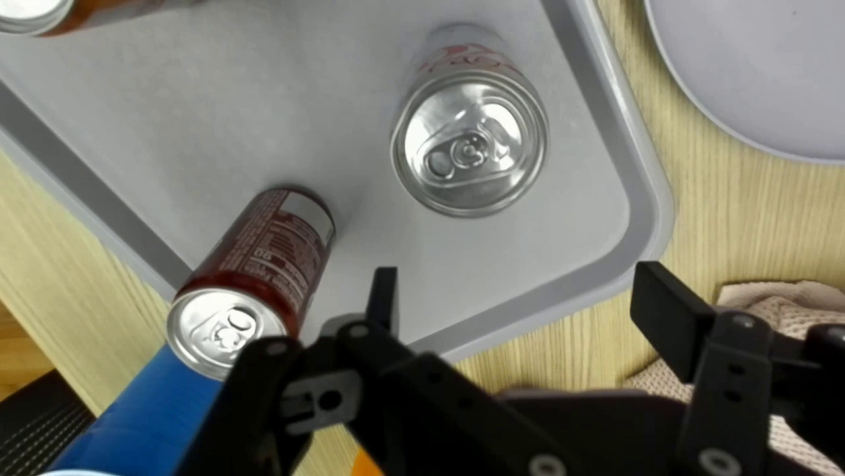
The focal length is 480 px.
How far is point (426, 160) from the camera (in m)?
0.168
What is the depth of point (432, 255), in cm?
31.0
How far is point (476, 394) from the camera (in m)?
0.085
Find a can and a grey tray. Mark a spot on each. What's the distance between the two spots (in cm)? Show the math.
Can: pixel (471, 126), depth ≈ 16.1 cm
Grey tray: pixel (174, 110), depth ≈ 26.7 cm
Gap across the image ≈ 15.8 cm
Depth gap = 26.7 − 16.1 = 10.6 cm
Straight-line distance = √(gap across the image² + depth gap²) = √(15.8² + 10.6²) = 19.0 cm
